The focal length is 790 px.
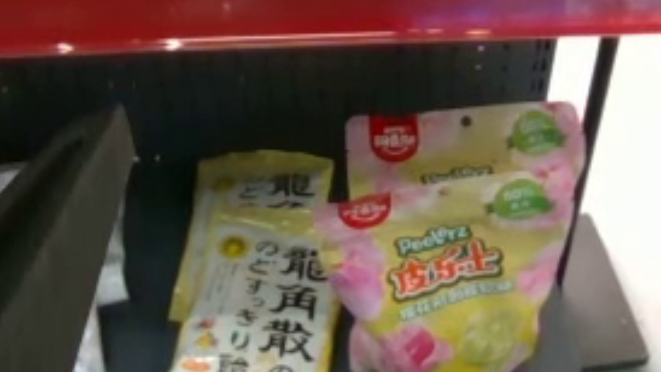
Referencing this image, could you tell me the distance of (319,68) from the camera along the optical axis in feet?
2.591

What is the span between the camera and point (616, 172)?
5.168ft

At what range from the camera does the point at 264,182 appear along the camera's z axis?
774 millimetres

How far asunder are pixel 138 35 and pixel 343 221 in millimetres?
243

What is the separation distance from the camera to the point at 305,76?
2.600ft

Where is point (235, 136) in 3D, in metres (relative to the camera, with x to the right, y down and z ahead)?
(-0.098, -0.052, 0.827)

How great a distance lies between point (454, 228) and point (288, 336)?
19.4cm

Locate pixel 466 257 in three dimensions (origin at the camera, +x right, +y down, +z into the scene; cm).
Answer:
(9.6, 5.0, 56.0)

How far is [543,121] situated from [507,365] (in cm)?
20.4

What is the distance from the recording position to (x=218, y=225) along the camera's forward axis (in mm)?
736

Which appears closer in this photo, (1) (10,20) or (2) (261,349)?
(1) (10,20)

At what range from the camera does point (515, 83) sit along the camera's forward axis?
0.807 meters

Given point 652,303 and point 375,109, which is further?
point 652,303

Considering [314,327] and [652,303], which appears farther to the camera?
[652,303]

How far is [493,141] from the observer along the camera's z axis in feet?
1.857

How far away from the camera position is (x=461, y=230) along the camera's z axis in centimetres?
54.5

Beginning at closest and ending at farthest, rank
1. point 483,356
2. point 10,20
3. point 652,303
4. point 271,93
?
point 10,20 < point 483,356 < point 271,93 < point 652,303

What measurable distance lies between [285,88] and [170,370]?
0.973ft

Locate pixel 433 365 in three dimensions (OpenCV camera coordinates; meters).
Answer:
(0.078, 0.136, 0.608)

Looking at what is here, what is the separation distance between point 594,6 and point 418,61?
1.554 feet

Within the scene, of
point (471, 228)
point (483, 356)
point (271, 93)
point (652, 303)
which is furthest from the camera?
point (652, 303)

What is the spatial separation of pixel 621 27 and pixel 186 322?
1.514 feet

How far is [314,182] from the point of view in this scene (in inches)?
30.38
